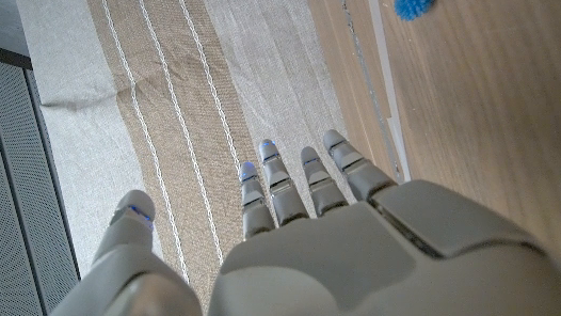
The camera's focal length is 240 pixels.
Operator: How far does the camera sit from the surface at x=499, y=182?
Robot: around 5.5 inches
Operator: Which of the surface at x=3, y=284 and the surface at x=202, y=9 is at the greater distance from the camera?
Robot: the surface at x=3, y=284
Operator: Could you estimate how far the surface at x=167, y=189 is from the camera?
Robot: around 24.3 inches
